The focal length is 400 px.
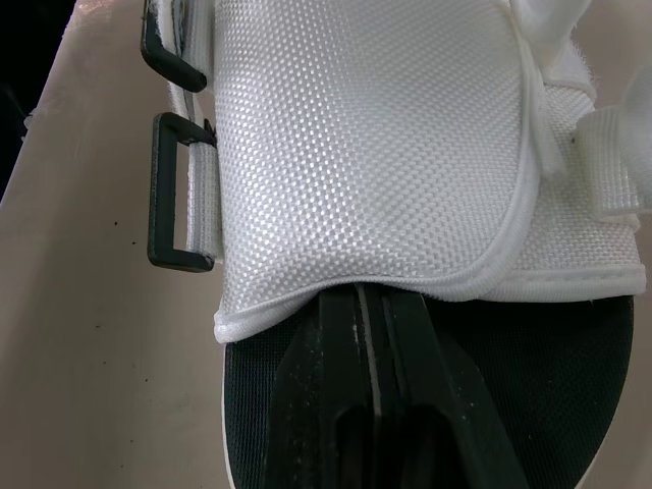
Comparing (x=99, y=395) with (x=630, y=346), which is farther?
(x=99, y=395)

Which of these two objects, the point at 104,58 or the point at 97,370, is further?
the point at 104,58

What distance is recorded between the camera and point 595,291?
0.087m

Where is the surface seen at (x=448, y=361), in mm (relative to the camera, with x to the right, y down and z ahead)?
(19, 18, 62)

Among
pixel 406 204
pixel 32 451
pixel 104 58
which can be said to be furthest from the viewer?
pixel 104 58

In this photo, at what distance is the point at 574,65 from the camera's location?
10.1cm

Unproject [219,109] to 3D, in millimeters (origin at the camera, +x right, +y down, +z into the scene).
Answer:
(-24, -30, 89)

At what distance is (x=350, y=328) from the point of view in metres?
0.062

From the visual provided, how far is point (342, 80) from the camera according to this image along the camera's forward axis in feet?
0.267

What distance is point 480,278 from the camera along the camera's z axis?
0.075 metres

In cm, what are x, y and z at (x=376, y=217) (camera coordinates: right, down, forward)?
(0.9, -0.5, 7.2)

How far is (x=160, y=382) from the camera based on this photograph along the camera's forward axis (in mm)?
112

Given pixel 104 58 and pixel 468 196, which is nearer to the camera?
pixel 468 196

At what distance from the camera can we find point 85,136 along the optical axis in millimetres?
159

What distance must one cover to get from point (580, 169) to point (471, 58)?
0.116 feet

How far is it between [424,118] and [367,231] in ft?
0.093

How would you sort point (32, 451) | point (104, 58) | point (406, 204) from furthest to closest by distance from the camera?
point (104, 58) → point (32, 451) → point (406, 204)

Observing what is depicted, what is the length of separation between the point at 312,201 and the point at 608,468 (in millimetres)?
89

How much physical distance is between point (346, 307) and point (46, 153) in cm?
15.4

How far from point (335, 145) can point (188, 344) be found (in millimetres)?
74

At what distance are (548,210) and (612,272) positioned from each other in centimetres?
2.1

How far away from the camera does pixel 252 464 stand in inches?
3.13

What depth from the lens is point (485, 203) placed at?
7.8 centimetres
